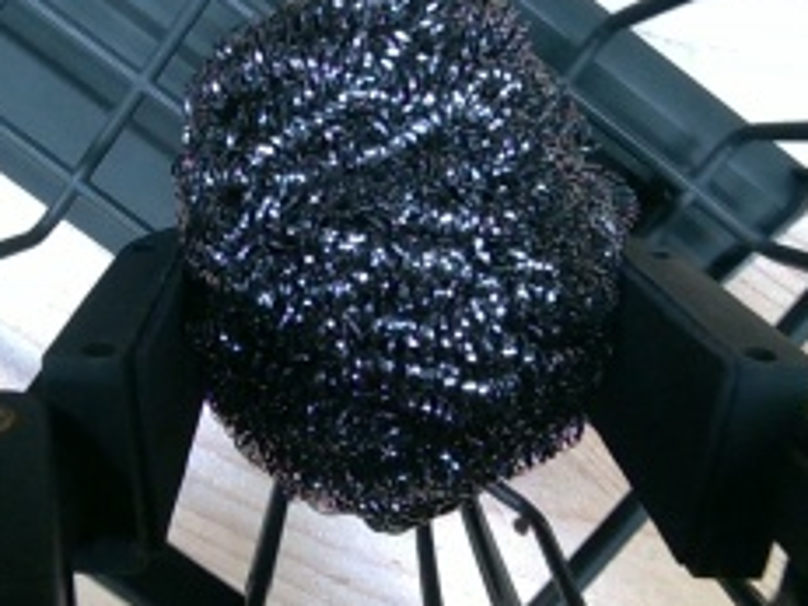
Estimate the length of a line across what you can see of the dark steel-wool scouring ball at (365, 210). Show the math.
Physical span ≈ 5.6 cm
Opposite edges: (253, 27), (524, 468)
Apparent span = √((524 − 253)² + (468 − 27)²) = 518 px
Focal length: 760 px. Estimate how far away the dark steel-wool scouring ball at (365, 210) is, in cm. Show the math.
Depth = focal length × physical span / apparent span = 760 × 5.6 / 518 = 8.2 cm
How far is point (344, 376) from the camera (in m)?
0.08
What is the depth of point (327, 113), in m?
0.08
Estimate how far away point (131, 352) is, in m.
0.07
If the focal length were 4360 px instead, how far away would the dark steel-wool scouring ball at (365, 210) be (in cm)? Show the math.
Depth = focal length × physical span / apparent span = 4360 × 5.6 / 518 = 47.1 cm
